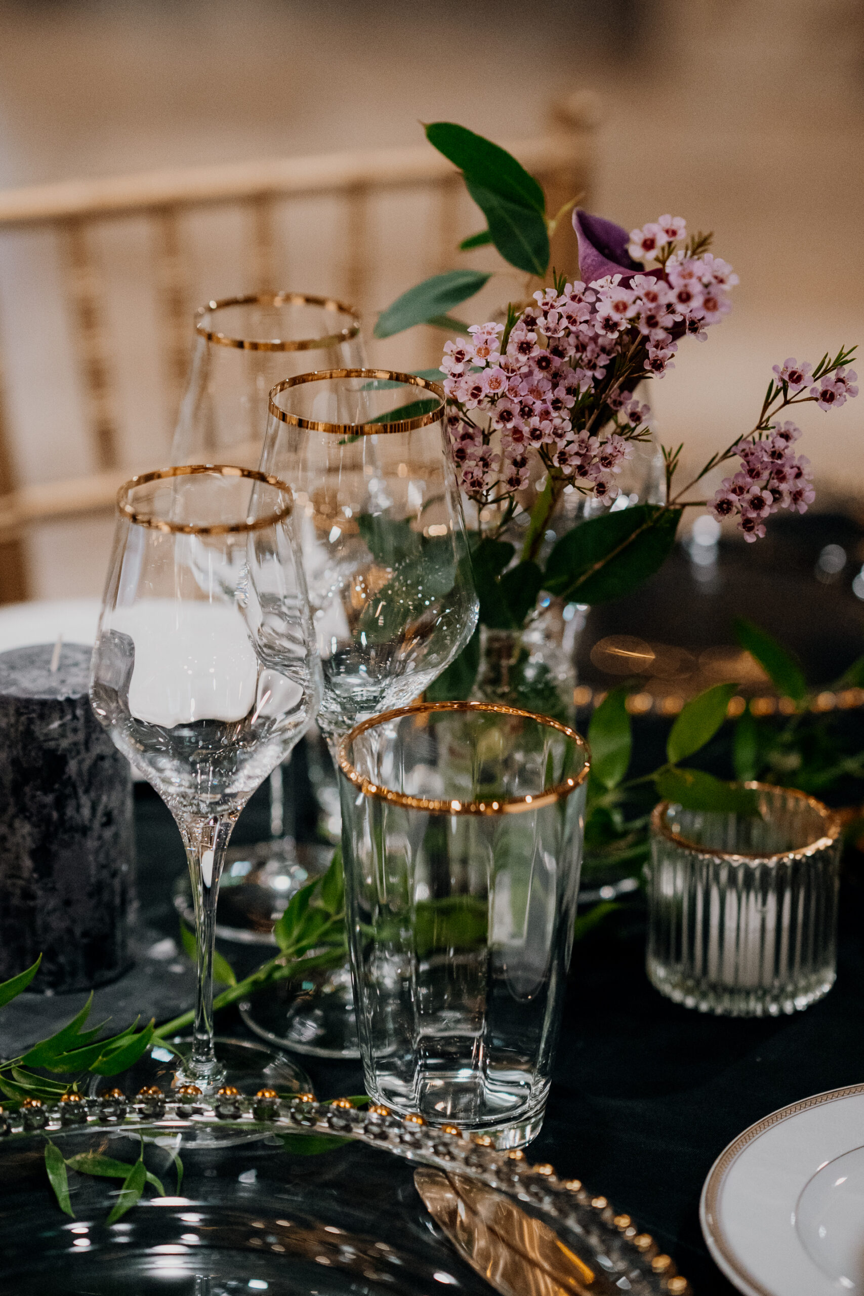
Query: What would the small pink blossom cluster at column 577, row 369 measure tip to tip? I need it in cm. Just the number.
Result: 11.1
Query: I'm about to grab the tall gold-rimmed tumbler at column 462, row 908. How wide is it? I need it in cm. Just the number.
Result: 7.3
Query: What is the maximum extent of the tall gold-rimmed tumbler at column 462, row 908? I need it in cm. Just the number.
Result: 13.5
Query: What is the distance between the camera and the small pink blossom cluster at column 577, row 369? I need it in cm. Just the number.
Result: 68.8
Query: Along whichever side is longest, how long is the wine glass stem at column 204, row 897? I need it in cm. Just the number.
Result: 9.0
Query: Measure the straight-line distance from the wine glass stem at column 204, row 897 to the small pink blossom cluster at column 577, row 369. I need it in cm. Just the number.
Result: 21.8
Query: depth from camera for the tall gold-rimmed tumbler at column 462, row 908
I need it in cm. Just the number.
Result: 63.4
